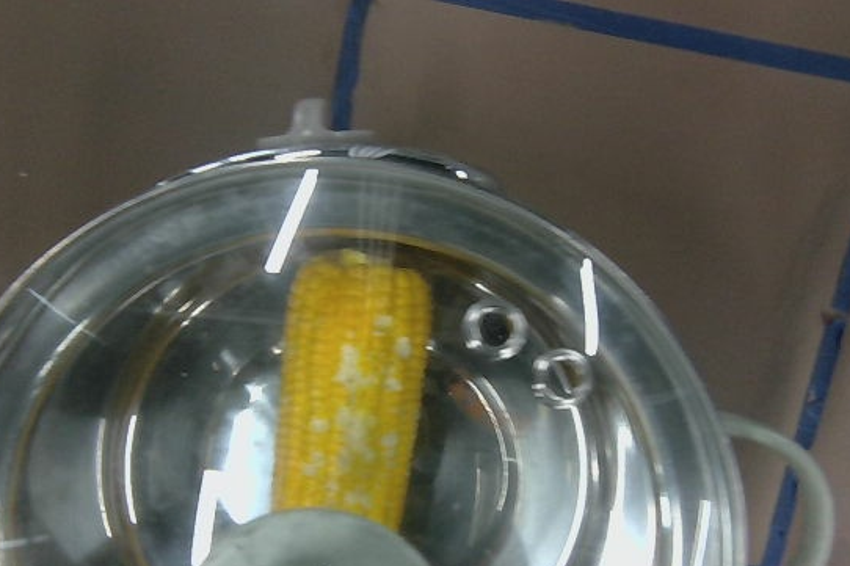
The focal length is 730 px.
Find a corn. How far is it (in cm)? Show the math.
Location: (359, 311)
Opposite edges: (282, 378), (420, 395)
Size in pixels = √((420 - 282)² + (395 - 378)²) = 139 px
Real size ≈ 4.9 cm
Distance from the camera = focal length × real size / size in pixels = 730 × 4.9 / 139 = 25.7 cm
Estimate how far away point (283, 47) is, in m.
0.315
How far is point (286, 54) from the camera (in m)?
0.316
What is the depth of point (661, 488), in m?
0.220
